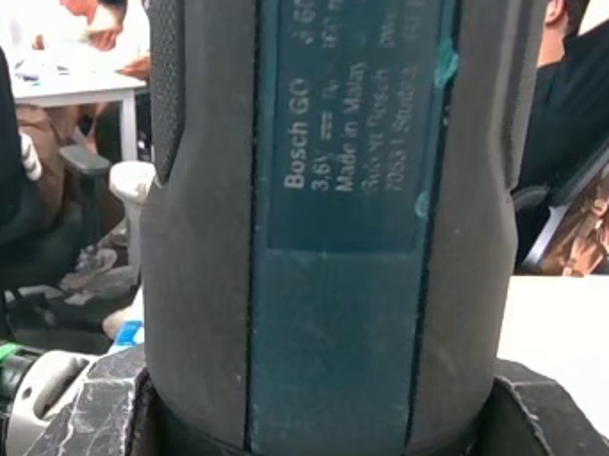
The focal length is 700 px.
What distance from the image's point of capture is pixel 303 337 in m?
0.06

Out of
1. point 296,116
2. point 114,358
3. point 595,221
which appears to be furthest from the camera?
point 595,221

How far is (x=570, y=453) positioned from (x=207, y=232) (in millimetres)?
40

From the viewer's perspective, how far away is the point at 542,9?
0.211 feet

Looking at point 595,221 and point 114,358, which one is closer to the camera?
point 114,358

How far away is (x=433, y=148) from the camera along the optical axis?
0.196 ft

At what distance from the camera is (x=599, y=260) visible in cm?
141.7

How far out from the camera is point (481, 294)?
0.215ft

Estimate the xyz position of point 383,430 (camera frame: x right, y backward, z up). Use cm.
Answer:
(0.7, -6.5, -1.9)

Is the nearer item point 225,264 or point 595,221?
point 225,264

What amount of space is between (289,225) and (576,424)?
1.40 inches

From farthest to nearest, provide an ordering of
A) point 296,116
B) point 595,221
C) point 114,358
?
point 595,221 > point 114,358 > point 296,116

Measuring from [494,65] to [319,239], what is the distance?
0.068 feet

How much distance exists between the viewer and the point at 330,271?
6.1cm

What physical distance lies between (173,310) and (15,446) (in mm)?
235

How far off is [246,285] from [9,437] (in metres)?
0.24

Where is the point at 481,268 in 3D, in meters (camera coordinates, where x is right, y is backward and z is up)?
(0.016, -0.065, -0.004)

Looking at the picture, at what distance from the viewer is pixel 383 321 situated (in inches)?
2.45

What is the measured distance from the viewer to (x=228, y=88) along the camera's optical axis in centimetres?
5.9

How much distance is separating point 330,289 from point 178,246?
1.4cm

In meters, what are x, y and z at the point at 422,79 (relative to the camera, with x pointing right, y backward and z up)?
(0.010, -0.058, 0.012)

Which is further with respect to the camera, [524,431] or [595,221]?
[595,221]

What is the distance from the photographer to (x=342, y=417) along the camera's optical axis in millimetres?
64
